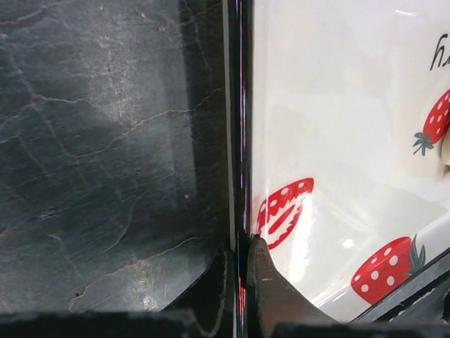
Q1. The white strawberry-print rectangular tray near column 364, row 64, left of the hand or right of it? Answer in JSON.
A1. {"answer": "right"}

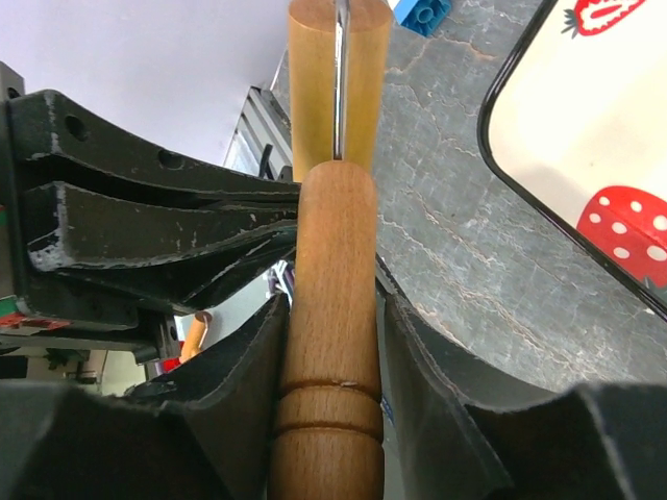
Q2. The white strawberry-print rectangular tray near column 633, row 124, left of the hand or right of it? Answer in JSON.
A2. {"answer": "right"}

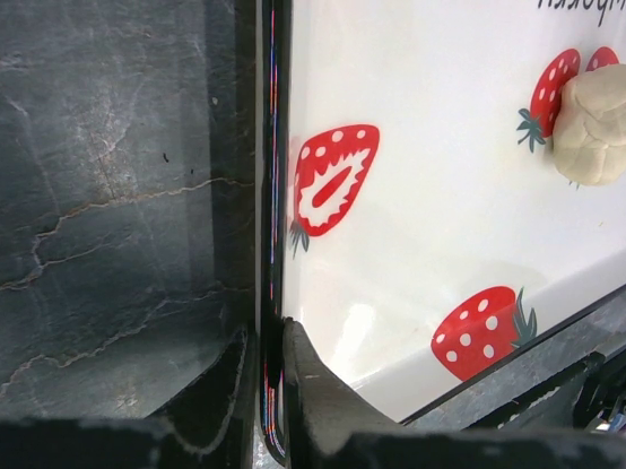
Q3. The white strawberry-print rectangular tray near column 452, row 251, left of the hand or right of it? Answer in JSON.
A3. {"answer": "right"}

